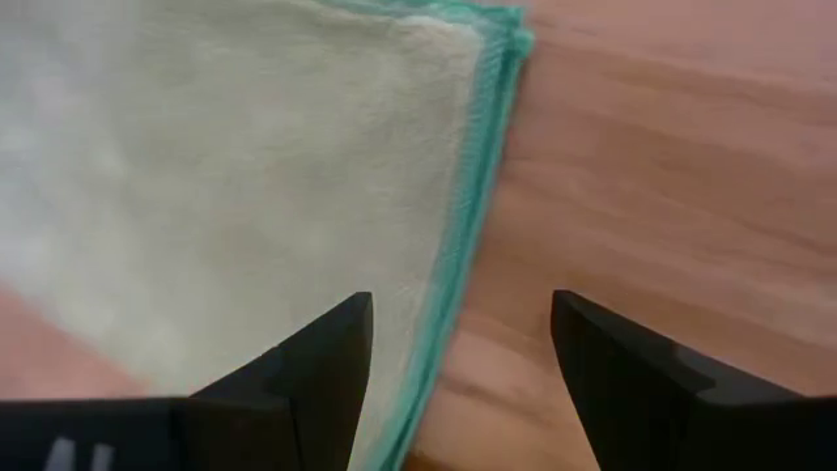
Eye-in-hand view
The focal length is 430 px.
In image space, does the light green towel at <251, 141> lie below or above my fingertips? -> above
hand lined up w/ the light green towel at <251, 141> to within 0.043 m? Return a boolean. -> false
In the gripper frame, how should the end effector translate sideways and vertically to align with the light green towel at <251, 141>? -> left 70 mm; up 36 mm
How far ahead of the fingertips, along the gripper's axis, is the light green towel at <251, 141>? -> 50 mm
